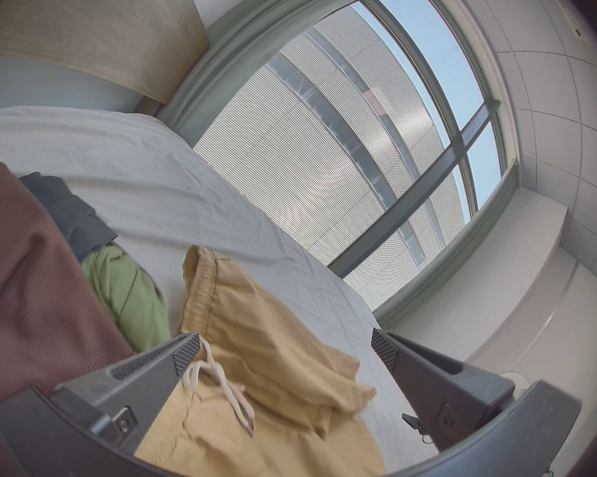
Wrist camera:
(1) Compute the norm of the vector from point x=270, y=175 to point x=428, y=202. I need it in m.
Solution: 1.338 meters
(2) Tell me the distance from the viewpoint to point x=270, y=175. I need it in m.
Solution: 1.096 meters
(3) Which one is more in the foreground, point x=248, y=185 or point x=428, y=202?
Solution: Point x=248, y=185
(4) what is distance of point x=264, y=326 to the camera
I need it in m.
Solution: 0.197 meters
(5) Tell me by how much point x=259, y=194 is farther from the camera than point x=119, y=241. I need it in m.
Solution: 0.945 meters
